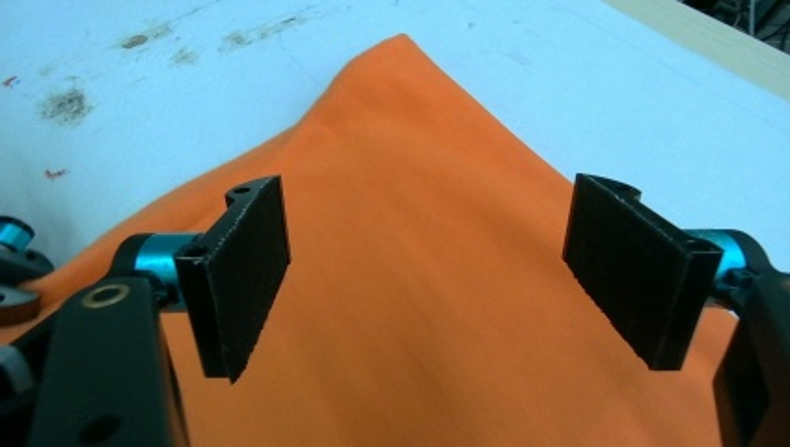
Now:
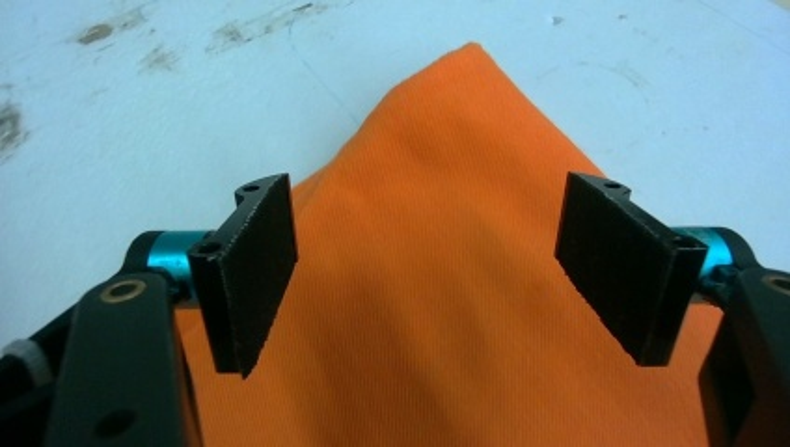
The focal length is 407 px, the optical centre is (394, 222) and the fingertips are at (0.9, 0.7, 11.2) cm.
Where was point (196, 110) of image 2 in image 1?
[213, 89]
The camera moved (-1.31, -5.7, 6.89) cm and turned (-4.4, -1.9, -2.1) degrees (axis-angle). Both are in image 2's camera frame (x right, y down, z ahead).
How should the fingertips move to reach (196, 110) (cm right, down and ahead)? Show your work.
In image 1: (213, 89)
Lens distortion: small
Without the rotation = (213, 89) rotated by (4.4, 1.9, 2.1) degrees = (230, 49)
Parallax in y = 49 - 110 = -61 px
Pixels from centre = 49 - 222 = -173 px
Depth = (focal length * move down - pixels from centre * move ahead) / parallax = (407 * (-5.7) - (-173) * 6.89) / (-61) = (-2319.9 - (-1191.97)) / (-61) = -1127.93 / (-61) = 18.5 cm
Right of the camera = (x - centre x) * depth / focal length = (196 - 394) * 18.5 / 407 = -9.0 cm
Down from the camera = (y - centre y) * depth / focal length = (110 - 222) * 18.5 / 407 = -5.1 cm
From the fingertips = (right, down, depth) - fingertips = (-9.0, -5.1, 18.5) - (0.9, 0.7, 11.2) = (-9.9, -5.8, 7.3) cm
Between the fingers? no
